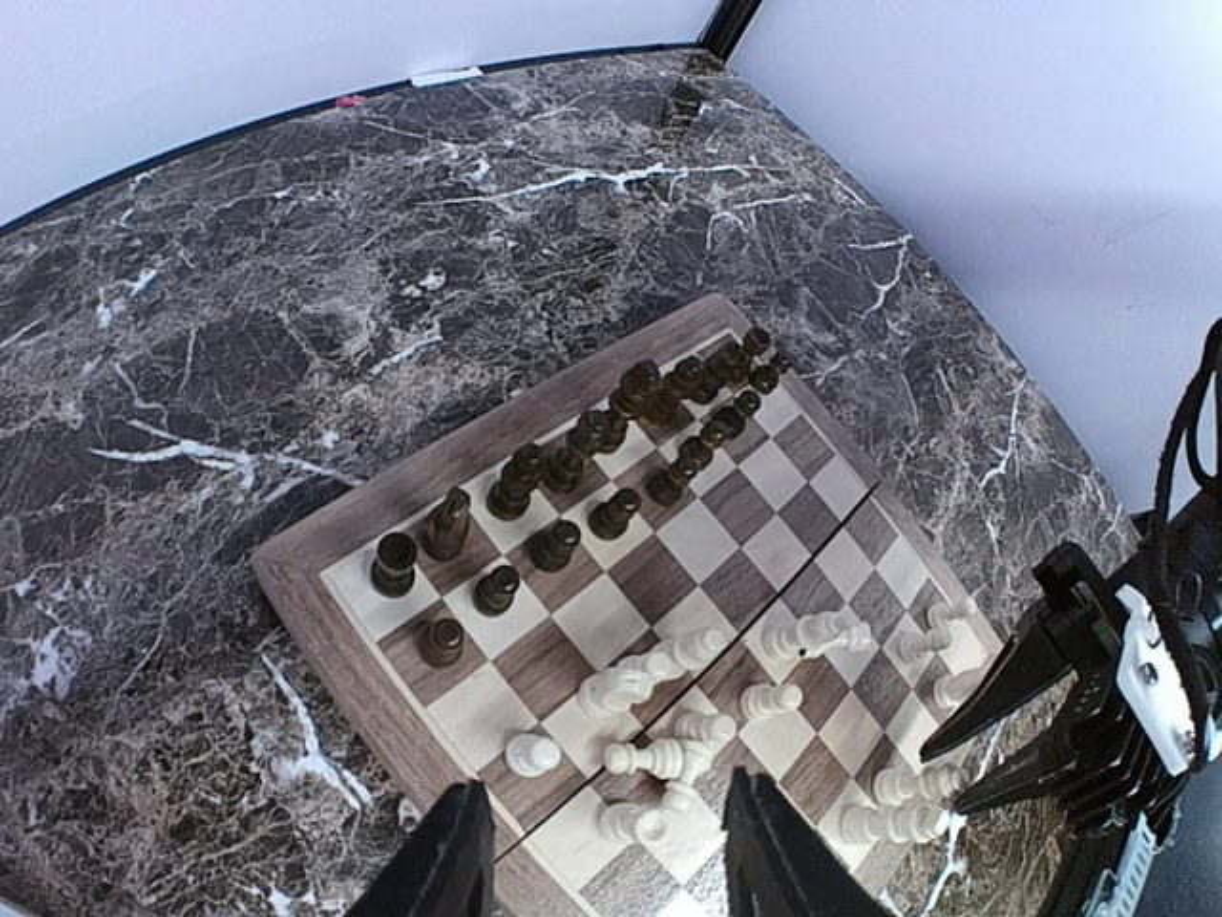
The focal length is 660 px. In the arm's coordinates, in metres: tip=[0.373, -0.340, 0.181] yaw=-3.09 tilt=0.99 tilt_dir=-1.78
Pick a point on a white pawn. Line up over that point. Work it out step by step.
White pawn: at (531, 755)
Where the gripper would land: (456, 802)
Offset right in the picture ≈ 0.018 m
Offset up in the picture ≈ 0.017 m
Picture right, in the arm's axes = (cos(yaw), sin(yaw)) = (cos(-3.09), sin(-3.09)) = (-0.999, -0.052)
Picture up, in the arm's axes = (-sin(yaw), cos(yaw)) = (0.052, -0.999)
Move = offset right × picture right + offset up × picture up = 0.018 × (-0.999, -0.052) + 0.017 × (0.052, -0.999) = (-0.017, -0.018) m
Goal = tip + move = (0.373, -0.340) + (-0.017, -0.018) = (0.356, -0.358) m
Distance to move = √((-0.017)² + (-0.018)²) = 0.025 m
Lined up before the move (within 0.02 m)? 0.025 ≥ 0.02, so no
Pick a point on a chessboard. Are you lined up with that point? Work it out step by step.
Chessboard: at (787, 530)
Where the gripper would land: (456, 802)
Offset right in the picture ≈ 0.147 m
Offset up in the picture ≈ 0.125 m
Picture right, in the arm's axes = (cos(yaw), sin(yaw)) = (cos(-3.09), sin(-3.09)) = (-0.999, -0.052)
Picture up, in the arm's axes = (-sin(yaw), cos(yaw)) = (0.052, -0.999)
Move = offset right × picture right + offset up × picture up = 0.147 × (-0.999, -0.052) + 0.125 × (0.052, -0.999) = (-0.140, -0.133) m
Goal = tip + move = (0.373, -0.340) + (-0.140, -0.133) = (0.233, -0.473) m
Distance to move = √((-0.140)² + (-0.133)²) = 0.193 m
Lined up (within 0.02 m)? 0.193 ≥ 0.02, so no
